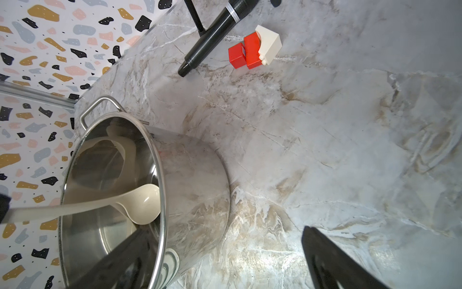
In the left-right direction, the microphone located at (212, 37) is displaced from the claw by 3.6 centimeters left.
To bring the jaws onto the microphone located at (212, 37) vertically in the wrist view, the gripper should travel 12.2 centimeters up.
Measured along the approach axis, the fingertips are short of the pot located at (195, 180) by 11.2 centimeters.
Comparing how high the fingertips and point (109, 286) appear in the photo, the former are higher.
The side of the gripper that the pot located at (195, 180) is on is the left.
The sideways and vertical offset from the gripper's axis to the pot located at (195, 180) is 4.5 centimeters left and 5.1 centimeters down.
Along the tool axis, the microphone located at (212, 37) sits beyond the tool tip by 34.2 centimeters.
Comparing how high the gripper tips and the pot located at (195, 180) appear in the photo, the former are lower.
